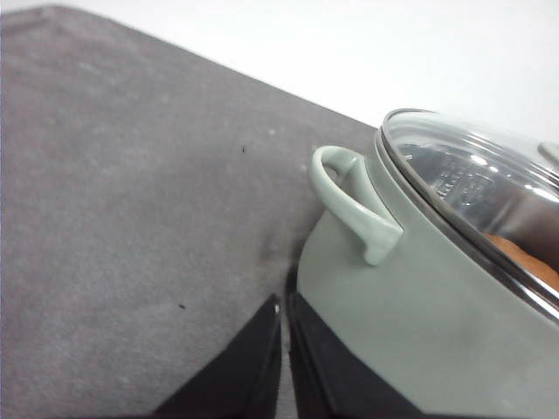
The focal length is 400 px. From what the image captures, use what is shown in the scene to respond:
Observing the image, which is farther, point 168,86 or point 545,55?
point 545,55

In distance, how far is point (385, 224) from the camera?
18.2 cm

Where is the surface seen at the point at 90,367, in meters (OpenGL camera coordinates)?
(-0.102, -0.081, -0.204)

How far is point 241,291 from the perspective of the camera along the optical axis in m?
0.286

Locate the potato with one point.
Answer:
(528, 263)

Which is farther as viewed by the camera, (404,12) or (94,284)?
(404,12)

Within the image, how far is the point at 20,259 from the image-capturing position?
0.238 meters

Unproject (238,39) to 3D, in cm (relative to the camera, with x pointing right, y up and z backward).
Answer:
(-9.0, 28.8, -67.7)

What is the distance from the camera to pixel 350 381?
7.8 centimetres

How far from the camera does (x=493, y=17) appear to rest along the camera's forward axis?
641 mm

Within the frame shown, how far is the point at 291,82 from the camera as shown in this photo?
714 mm

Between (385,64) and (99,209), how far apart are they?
0.559 m

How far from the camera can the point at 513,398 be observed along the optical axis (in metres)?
0.158

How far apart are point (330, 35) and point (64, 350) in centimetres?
61.6

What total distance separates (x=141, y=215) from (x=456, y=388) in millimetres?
244

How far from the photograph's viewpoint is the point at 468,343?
0.537 feet

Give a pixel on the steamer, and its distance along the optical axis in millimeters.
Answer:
(419, 324), 179 millimeters

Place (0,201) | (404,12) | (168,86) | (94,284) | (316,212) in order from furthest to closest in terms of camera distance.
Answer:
(404,12) > (168,86) > (316,212) > (0,201) > (94,284)

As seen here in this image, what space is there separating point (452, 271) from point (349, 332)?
0.072 m
